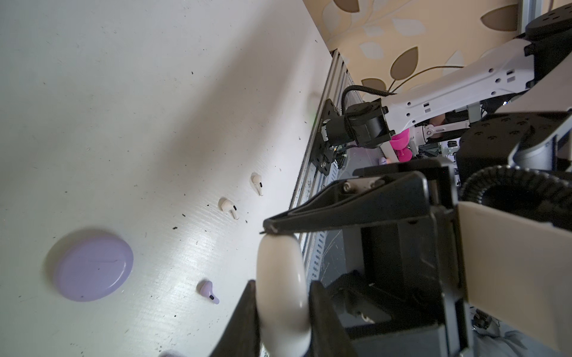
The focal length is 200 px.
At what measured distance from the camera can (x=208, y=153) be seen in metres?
0.272

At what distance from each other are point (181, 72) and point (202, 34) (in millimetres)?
74

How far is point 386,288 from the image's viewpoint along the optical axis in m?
0.129

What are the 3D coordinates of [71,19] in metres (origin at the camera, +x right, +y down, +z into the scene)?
(-0.202, -0.139, 0.188)

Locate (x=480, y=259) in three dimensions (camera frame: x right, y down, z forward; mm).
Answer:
(95, 37, 97)

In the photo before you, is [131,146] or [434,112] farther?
[434,112]

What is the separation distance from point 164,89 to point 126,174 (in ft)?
0.342

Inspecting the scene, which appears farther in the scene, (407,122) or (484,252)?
(407,122)

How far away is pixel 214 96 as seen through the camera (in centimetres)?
29.1

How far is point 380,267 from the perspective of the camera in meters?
0.135

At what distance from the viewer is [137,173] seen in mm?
211

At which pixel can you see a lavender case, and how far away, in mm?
(92, 265), 164 mm

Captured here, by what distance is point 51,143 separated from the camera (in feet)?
0.557

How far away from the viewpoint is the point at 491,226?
9.2 cm

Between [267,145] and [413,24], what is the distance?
53.9 cm

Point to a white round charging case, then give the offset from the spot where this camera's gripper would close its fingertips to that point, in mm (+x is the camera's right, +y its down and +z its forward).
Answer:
(280, 262), offset (-1, -19, -15)

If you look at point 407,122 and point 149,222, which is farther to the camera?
point 407,122

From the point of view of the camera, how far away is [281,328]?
7.0 cm

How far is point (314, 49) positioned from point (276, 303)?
58.3 centimetres
